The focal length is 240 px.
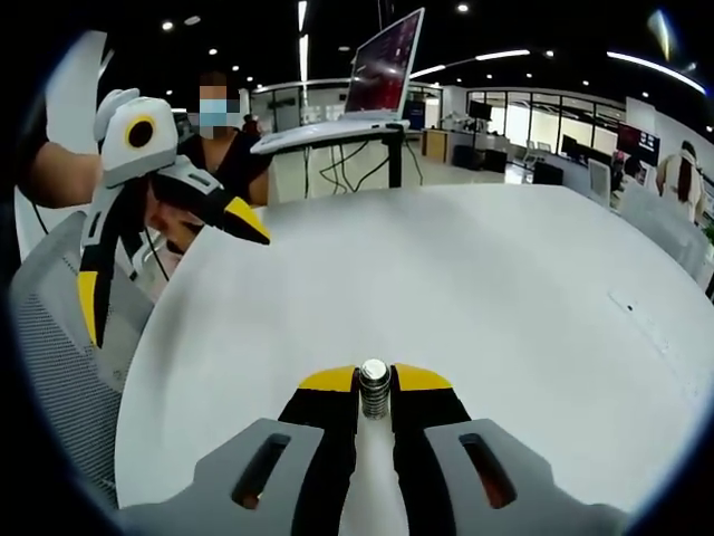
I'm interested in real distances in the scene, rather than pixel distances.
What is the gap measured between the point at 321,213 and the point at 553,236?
16.58 inches

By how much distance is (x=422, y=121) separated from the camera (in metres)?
4.88

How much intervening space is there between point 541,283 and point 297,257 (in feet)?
0.99

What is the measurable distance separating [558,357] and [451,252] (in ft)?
0.60

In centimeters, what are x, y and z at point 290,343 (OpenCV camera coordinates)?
(-6.2, 6.5, 17.8)

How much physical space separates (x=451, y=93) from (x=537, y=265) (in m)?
6.55

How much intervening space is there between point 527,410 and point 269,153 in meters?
0.42

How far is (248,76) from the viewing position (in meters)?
3.69

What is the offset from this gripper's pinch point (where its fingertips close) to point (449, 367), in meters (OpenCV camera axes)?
(0.056, 0.014, 0.028)

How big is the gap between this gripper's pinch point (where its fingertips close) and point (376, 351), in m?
0.05

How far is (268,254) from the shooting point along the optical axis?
29.8 cm

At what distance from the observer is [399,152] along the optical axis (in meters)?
0.56

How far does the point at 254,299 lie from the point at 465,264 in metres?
0.24

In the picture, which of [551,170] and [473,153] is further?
[473,153]

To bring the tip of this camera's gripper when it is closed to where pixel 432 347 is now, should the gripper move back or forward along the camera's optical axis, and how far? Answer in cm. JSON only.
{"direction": "forward", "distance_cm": 4.5}

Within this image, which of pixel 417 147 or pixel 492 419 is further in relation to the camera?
pixel 417 147

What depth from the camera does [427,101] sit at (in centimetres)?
479.0

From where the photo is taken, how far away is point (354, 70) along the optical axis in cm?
50.7

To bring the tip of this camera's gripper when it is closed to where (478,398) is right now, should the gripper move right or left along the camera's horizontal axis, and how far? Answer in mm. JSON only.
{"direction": "right", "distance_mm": 72}

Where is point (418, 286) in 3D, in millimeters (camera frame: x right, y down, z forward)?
(52, 23, 233)

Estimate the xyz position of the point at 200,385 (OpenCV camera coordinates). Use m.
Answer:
(-0.132, 0.097, 0.134)

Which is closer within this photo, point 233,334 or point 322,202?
point 233,334

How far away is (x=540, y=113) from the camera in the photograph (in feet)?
11.29

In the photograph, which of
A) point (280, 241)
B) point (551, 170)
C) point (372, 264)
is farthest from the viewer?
point (551, 170)

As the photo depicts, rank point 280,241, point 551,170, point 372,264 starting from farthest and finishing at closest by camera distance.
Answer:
1. point 551,170
2. point 280,241
3. point 372,264

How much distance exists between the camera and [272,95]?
425.1 cm

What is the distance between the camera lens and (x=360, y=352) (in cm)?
17.0
